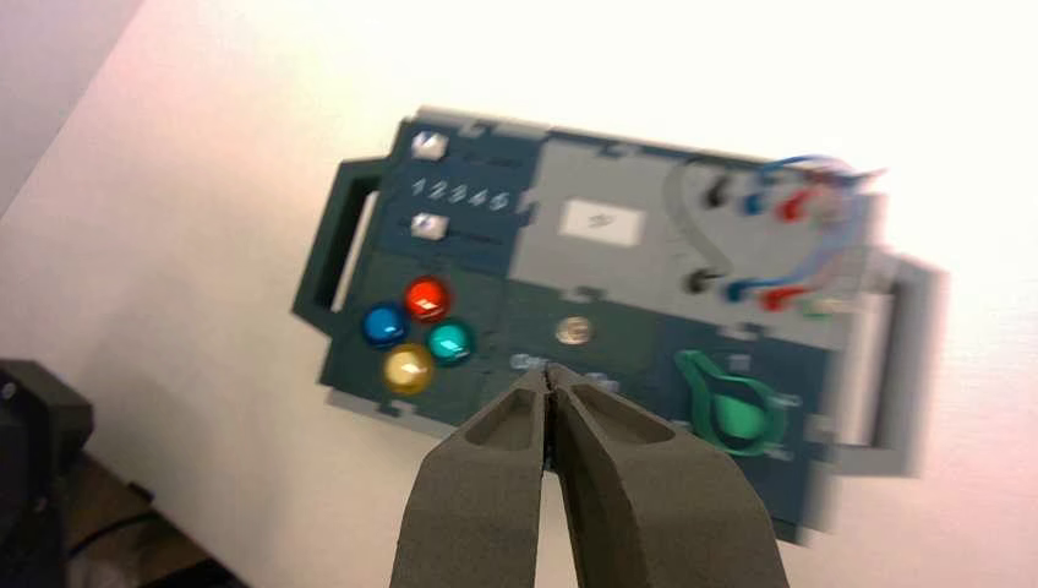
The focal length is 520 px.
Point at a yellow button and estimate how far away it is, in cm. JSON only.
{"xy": [406, 368], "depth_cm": 33.5}
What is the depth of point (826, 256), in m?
0.308
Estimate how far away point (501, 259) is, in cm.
34.7
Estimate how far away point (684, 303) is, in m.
0.320
